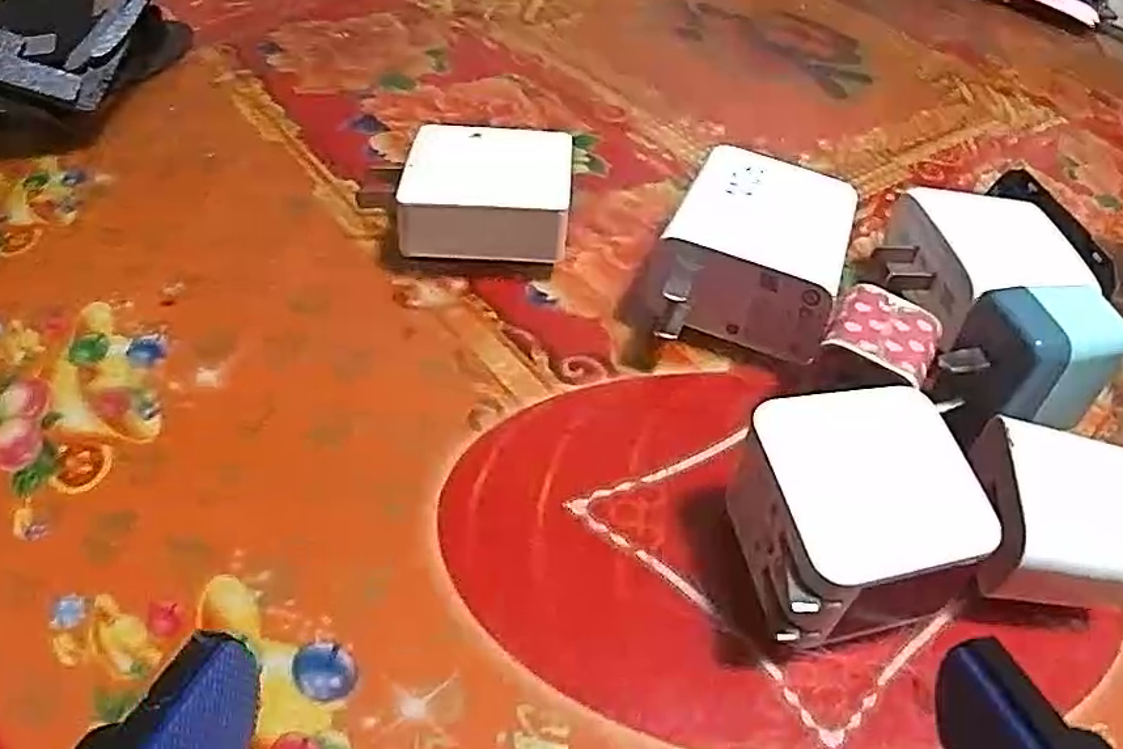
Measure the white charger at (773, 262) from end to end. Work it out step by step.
True span ≈ 4.9 cm
Opposite edges: (664, 231), (839, 282)
Span in the image = √((839 − 664)² + (282 − 231)²) = 182 px
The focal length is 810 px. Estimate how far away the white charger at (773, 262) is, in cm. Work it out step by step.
Depth = focal length × true span / span in the image = 810 × 4.9 / 182 = 21.8 cm
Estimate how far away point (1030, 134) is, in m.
0.384
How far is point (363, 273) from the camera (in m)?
0.239
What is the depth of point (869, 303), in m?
0.203
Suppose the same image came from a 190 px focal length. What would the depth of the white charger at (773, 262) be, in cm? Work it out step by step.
Depth = focal length × true span / span in the image = 190 × 4.9 / 182 = 5.1 cm
